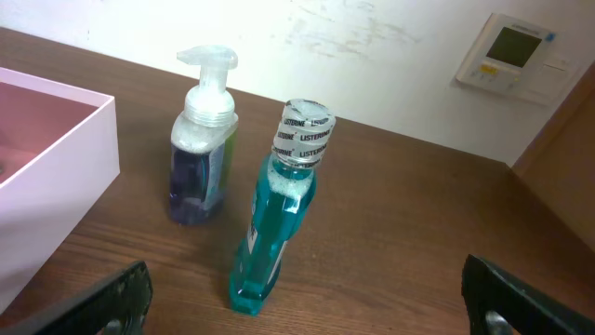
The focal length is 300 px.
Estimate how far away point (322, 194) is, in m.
0.406
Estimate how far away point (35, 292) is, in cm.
21.7
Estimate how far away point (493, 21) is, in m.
0.525
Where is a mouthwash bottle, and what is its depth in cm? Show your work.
Position in the image: (285, 184)
Edge pixels: (253, 200), (304, 215)
Span in pixels = √((304 - 253)² + (215 - 200)²) = 53 px
Actual span ≈ 3.3 cm
Distance from the camera = focal length · actual span / span in pixels = 300 · 3.3 / 53 = 18.7 cm
